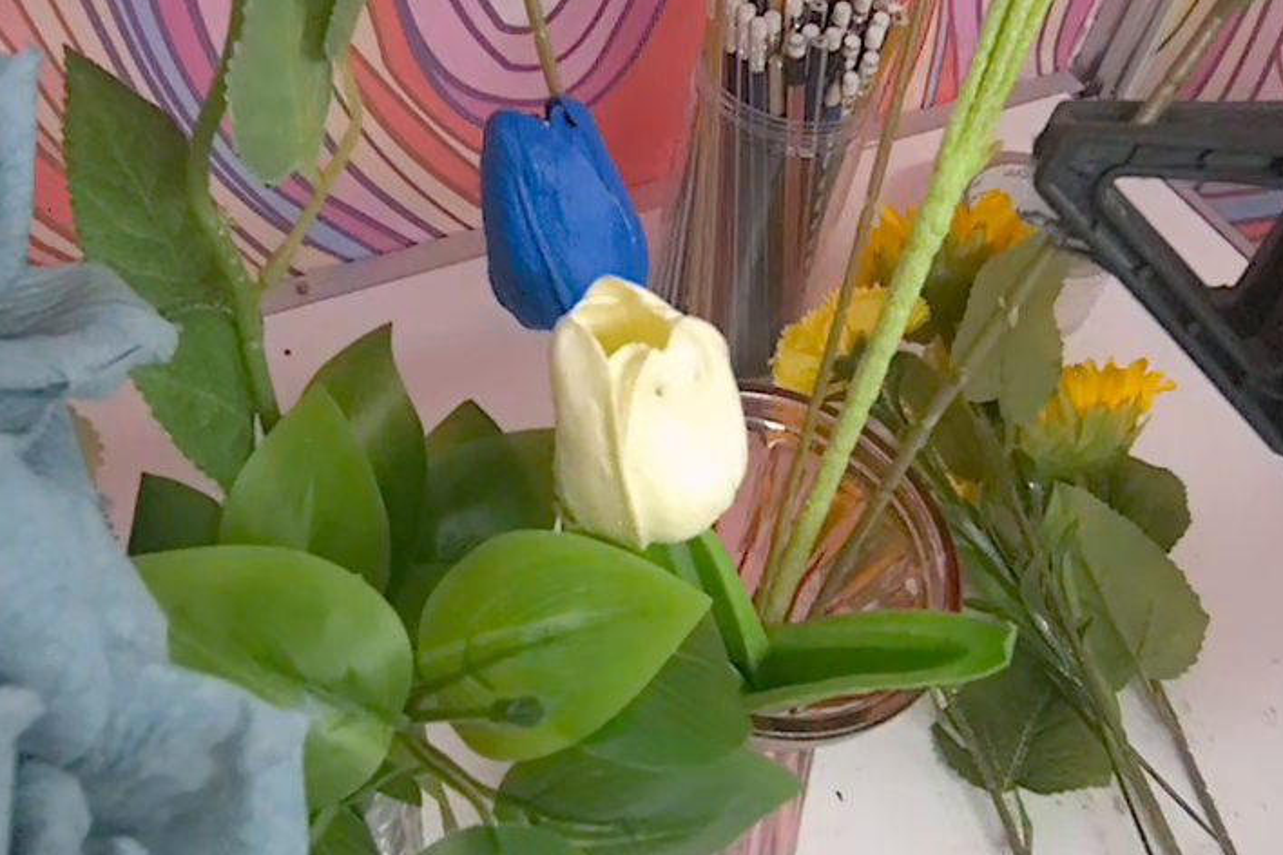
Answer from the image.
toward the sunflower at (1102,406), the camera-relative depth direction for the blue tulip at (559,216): farther
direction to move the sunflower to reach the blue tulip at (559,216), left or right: left
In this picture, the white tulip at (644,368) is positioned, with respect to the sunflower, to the left.
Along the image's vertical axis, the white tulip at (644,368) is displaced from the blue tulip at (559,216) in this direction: down.
